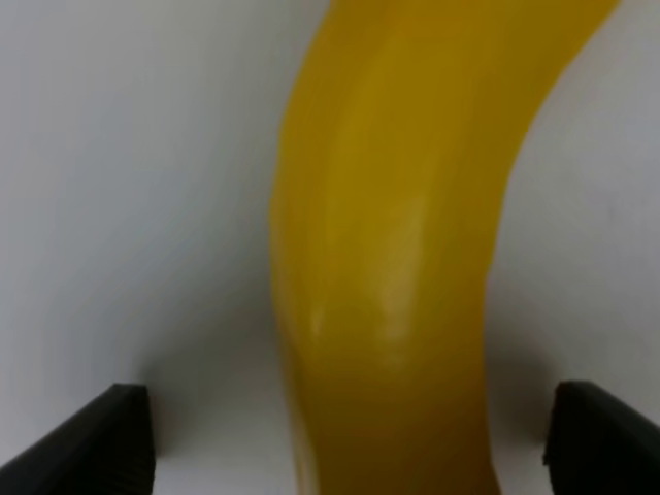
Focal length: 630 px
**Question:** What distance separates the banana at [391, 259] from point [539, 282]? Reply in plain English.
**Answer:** The estimated distance from point [539, 282] to the banana at [391, 259] is 5.4 cm.

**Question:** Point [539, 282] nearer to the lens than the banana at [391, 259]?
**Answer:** Nope

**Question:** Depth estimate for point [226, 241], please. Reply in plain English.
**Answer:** The camera sees point [226, 241] at a depth of 13.0 cm.

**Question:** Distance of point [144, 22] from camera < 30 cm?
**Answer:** Yep

